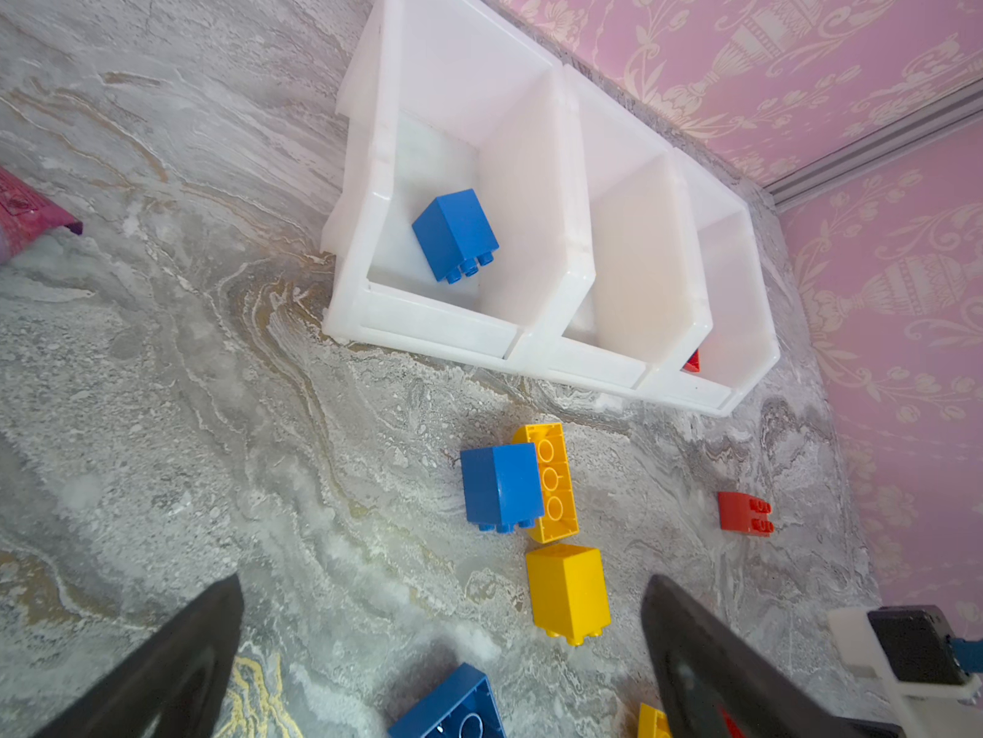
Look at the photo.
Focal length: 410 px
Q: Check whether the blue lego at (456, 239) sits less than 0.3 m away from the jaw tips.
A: Yes
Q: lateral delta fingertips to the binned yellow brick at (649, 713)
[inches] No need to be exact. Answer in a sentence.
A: The horizontal offset in the image from the tool tip to the binned yellow brick at (649, 713) is 5 in right.
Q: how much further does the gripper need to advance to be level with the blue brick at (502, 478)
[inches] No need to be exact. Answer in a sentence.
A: The approach depth from the fingertips to the blue brick at (502, 478) is about 4 in.
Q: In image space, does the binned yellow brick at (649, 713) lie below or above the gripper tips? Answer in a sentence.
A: The binned yellow brick at (649, 713) appears below the gripper tips in the picture.
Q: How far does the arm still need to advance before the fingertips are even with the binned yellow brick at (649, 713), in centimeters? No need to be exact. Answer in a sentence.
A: The fingertips would draw even with the binned yellow brick at (649, 713) after a forward move of 8 cm.
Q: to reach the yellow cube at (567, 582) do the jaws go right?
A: Yes
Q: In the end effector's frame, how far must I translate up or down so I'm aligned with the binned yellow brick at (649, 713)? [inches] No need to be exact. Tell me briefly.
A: It's 8 in down.
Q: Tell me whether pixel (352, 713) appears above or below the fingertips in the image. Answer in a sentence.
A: In the image, pixel (352, 713) is below the fingertips.
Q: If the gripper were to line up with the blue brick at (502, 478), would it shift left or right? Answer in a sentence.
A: To center on the blue brick at (502, 478), the arm must translate right.
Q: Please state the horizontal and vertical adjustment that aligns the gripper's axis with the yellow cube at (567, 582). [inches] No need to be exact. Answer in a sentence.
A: It's 3 in right and 5 in down in the gripper's frame.
